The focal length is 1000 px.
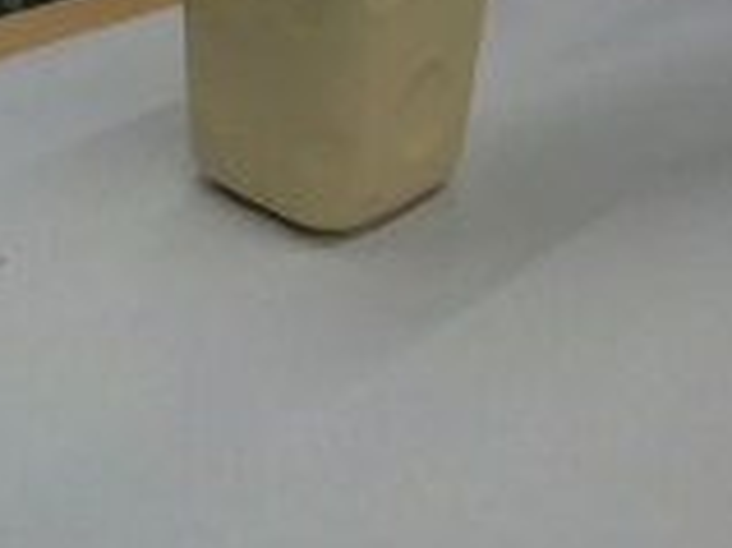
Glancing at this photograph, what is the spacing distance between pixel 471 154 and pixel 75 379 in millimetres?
200

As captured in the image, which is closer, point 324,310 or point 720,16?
point 324,310

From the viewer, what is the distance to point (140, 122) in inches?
16.64

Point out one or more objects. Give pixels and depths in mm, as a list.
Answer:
- cup (338, 29): 306 mm

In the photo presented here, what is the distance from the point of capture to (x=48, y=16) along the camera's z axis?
581 mm

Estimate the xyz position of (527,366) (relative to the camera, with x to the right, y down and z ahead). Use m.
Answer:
(0.047, 0.028, 0.304)

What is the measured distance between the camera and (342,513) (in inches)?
9.74

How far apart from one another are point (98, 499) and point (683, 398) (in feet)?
0.554

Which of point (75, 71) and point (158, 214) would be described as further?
point (75, 71)

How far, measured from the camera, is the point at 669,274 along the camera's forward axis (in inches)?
13.86

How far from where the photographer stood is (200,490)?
24.9 centimetres

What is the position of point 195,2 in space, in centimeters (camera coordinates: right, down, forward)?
(-5.7, -8.9, 33.4)

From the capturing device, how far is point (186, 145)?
0.409m

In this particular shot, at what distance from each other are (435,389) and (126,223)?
0.133m

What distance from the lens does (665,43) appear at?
528 mm

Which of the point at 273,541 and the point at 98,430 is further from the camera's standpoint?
the point at 98,430

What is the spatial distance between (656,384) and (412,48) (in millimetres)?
127

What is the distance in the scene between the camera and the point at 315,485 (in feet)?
0.836
